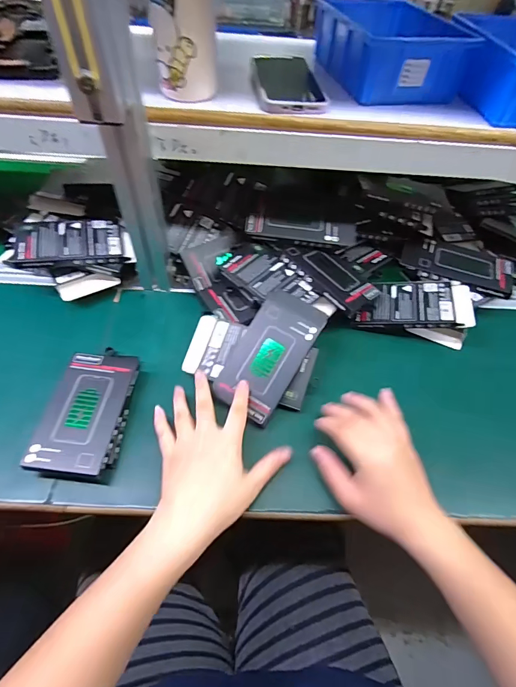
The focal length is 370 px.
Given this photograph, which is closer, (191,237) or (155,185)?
(155,185)

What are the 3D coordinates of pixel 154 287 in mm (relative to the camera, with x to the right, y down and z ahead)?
(-154, -84, 549)

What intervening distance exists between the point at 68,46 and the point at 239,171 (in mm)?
290

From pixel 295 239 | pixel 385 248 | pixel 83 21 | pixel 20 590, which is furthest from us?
pixel 20 590

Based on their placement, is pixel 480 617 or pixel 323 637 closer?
pixel 480 617

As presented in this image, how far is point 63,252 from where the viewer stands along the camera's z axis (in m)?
0.487

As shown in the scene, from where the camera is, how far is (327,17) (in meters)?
0.460

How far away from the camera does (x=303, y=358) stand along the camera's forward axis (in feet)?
1.431

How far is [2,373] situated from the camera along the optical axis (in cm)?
61.9

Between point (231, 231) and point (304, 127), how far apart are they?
7.51 inches

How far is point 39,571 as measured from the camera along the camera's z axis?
669mm

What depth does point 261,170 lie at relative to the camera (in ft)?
1.800

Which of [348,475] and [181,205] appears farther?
[181,205]

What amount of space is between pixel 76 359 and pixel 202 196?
0.948 feet

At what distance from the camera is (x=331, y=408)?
404 mm

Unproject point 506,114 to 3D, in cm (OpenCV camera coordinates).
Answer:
(27.0, -24.9, 38.9)

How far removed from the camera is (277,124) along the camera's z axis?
39.2 centimetres

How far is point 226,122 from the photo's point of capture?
0.394 metres

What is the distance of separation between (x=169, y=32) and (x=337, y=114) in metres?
0.185

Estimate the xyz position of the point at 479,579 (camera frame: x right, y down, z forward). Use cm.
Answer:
(19.5, 20.7, 32.8)

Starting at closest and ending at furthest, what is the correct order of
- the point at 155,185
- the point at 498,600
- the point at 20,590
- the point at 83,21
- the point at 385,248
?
the point at 83,21, the point at 498,600, the point at 155,185, the point at 385,248, the point at 20,590

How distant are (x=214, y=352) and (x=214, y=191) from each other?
25.1cm

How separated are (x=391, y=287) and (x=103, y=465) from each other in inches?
16.96
